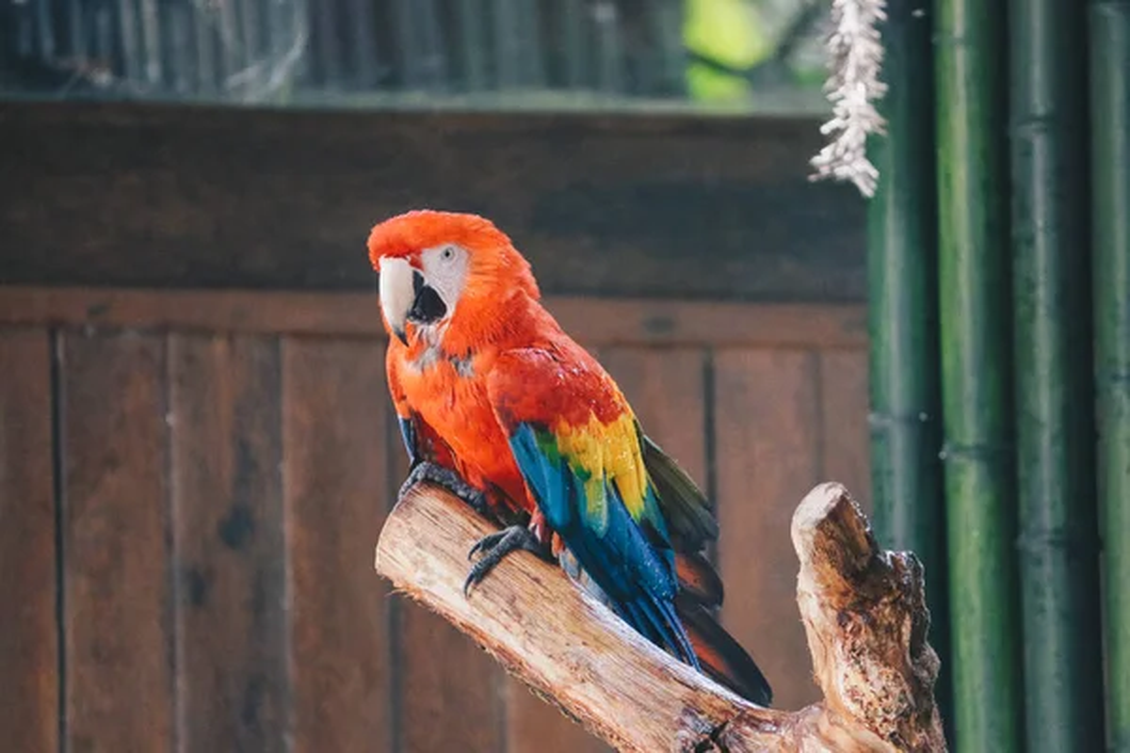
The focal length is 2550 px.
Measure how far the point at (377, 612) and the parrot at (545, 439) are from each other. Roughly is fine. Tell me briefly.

About 67 centimetres.

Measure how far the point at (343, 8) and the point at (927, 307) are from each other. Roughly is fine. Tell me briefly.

About 62 centimetres.

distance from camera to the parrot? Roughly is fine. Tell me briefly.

Depth: 182 centimetres.

